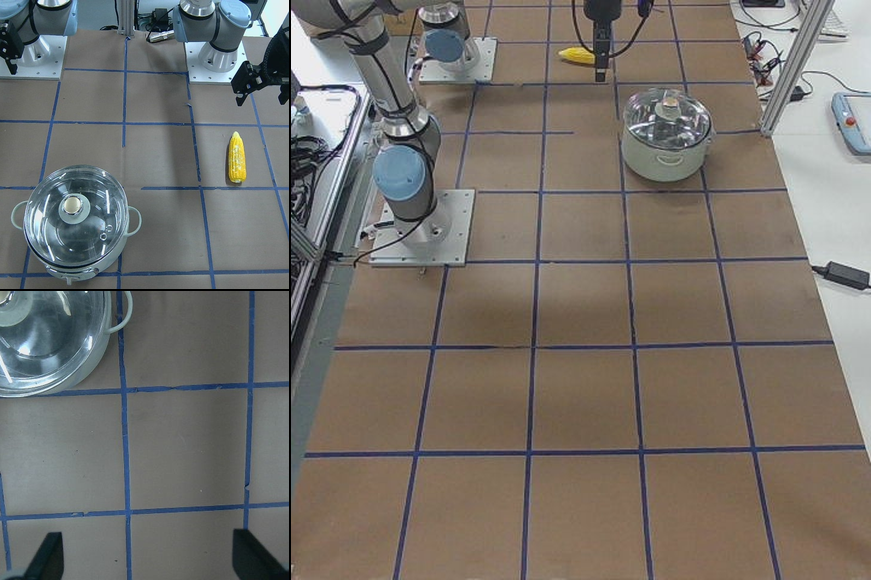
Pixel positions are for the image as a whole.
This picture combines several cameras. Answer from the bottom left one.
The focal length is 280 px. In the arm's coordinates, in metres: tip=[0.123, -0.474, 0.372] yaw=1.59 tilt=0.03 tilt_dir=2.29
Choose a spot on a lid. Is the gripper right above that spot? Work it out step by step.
Lid: at (21, 338)
Spot straight below the gripper: (128, 447)
Offset right in the image ≈ -0.162 m
Offset up in the image ≈ 0.187 m
Image right, in the arm's axes = (cos(yaw), sin(yaw)) = (cos(1.59), sin(1.59)) = (-0.019, 1.000)
Image up, in the arm's axes = (-sin(yaw), cos(yaw)) = (-1.000, -0.019)
Move = offset right × image right + offset up × image up = -0.162 × (-0.019, 1.000) + 0.187 × (-1.000, -0.019) = (-0.184, -0.166) m
Goal = tip + move = (0.123, -0.474) + (-0.184, -0.166) = (-0.061, -0.640) m
Distance to move = √((-0.184)² + (-0.166)²) = 0.248 m
Lined up (within 0.02 m)? 0.248 ≥ 0.02, so no
